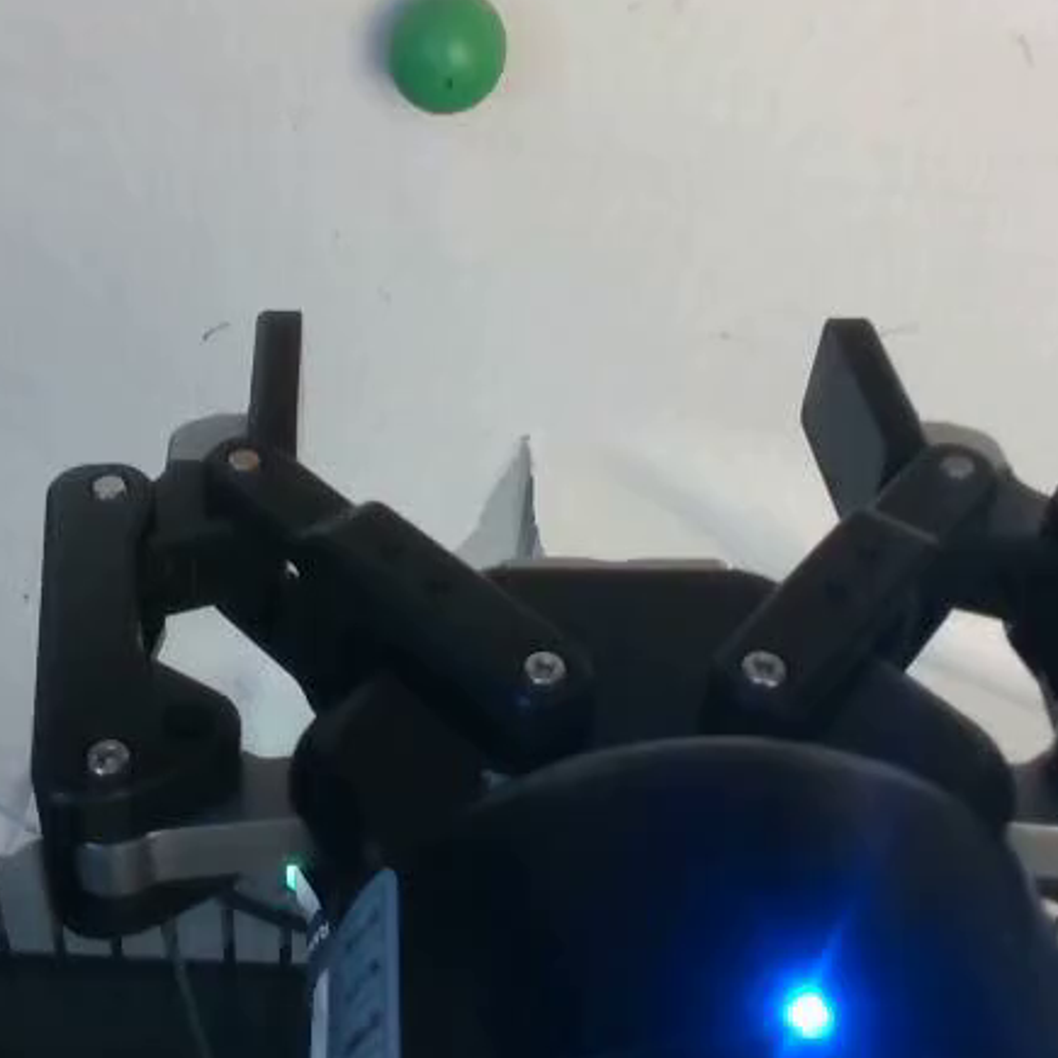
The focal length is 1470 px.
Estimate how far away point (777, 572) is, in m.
0.743
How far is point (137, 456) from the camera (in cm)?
71.2
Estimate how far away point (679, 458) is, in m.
0.699
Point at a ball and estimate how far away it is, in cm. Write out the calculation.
Pixel: (448, 47)
Edge pixels: (390, 49), (504, 49)
Size in the image = 504 - 390 = 114 px
True size: about 4.0 cm
Distance from the camera = focal length * true size / size in the image = 1470 * 4.0 / 114 = 51.6 cm
